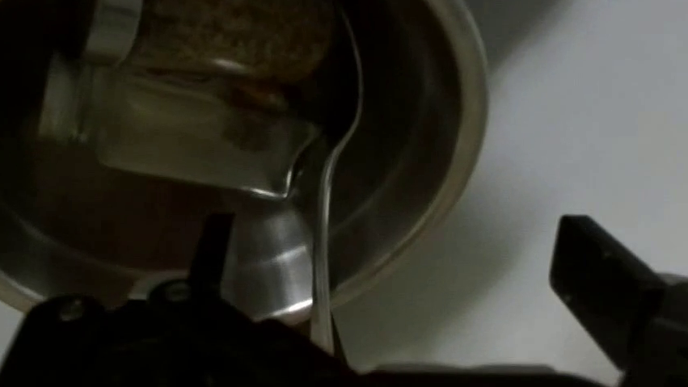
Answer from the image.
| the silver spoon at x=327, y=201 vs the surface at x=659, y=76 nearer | The silver spoon at x=327, y=201. |
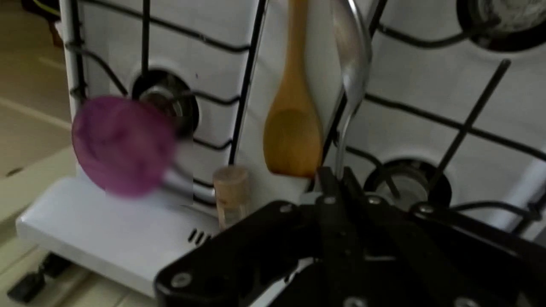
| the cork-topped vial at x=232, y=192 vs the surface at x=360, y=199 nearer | The surface at x=360, y=199. |
